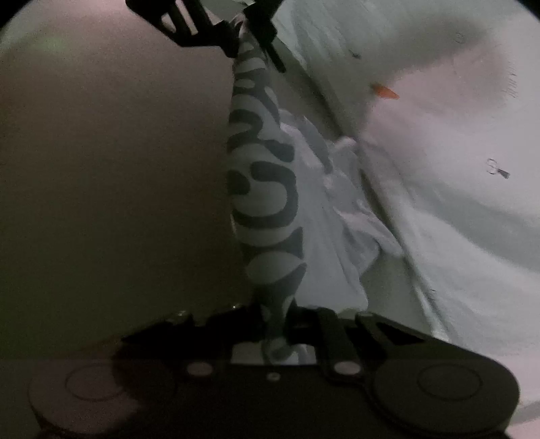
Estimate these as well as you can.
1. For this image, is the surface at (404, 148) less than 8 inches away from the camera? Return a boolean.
false
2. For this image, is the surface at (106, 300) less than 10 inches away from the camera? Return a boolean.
true
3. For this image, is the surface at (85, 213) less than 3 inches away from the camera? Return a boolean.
false
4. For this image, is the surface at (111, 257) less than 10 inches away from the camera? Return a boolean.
true
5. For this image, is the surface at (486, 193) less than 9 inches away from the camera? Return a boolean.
false
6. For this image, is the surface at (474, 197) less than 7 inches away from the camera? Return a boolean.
false
